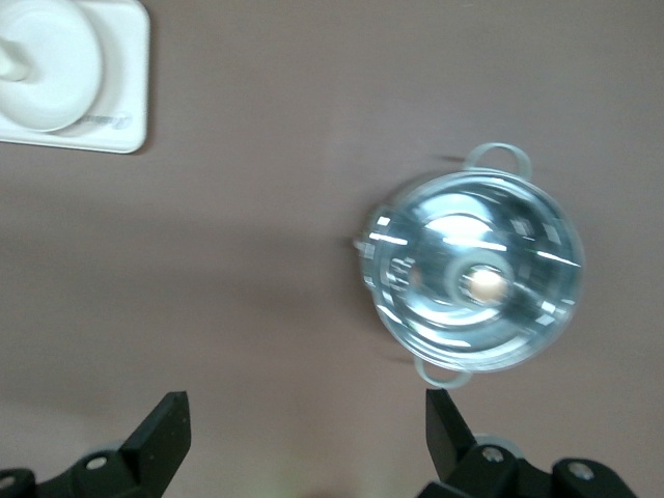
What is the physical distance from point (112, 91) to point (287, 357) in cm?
49.2

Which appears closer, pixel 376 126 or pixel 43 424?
pixel 376 126

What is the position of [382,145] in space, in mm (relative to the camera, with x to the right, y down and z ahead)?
(70, -154, 589)

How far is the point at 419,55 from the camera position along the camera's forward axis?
1.857 ft

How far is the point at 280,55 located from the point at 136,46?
21.6 centimetres

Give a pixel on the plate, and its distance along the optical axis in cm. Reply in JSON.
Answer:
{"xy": [58, 77], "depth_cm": 60.5}

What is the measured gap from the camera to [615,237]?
1.911ft

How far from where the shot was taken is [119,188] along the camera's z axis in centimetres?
63.0

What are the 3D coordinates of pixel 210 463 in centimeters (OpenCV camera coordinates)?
(-21.7, 37.0, 69.3)

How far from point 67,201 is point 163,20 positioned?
319 mm

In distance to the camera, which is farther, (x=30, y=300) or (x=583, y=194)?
(x=30, y=300)

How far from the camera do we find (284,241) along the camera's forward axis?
623mm

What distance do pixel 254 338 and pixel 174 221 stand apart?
0.741 ft

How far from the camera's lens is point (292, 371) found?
655 millimetres

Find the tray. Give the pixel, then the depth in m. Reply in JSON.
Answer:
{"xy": [119, 99], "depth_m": 0.604}

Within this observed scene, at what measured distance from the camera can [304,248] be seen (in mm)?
622

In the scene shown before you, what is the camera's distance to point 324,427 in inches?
26.20

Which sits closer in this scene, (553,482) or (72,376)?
(553,482)

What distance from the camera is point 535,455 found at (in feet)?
2.112

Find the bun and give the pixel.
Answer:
[8, 61]
